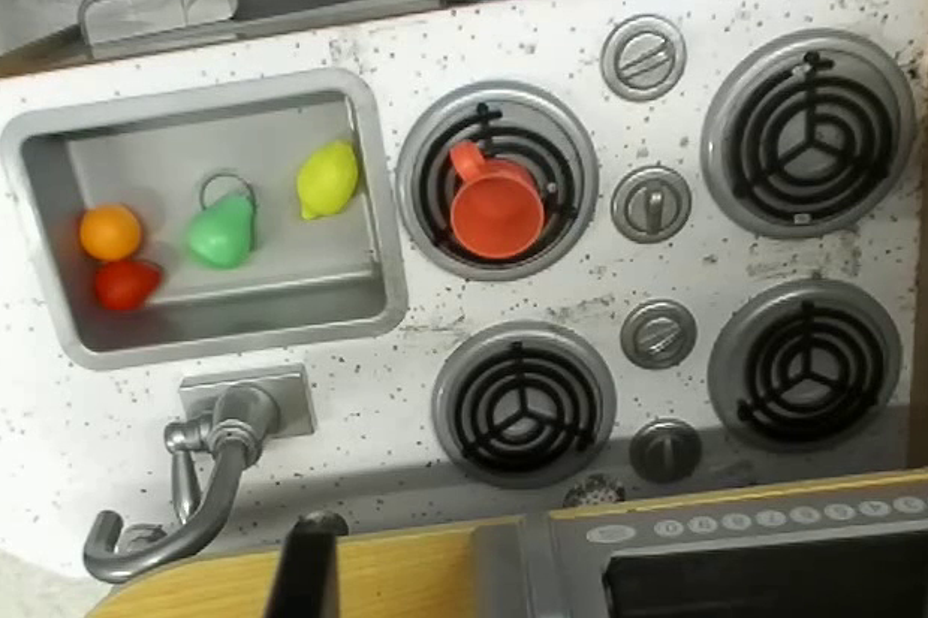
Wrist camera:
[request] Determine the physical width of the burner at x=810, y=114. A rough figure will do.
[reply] Roughly 13 cm
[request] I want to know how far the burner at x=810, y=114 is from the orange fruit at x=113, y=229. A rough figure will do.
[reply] Roughly 47 cm
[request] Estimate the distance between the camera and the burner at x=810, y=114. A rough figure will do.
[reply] Roughly 69 cm
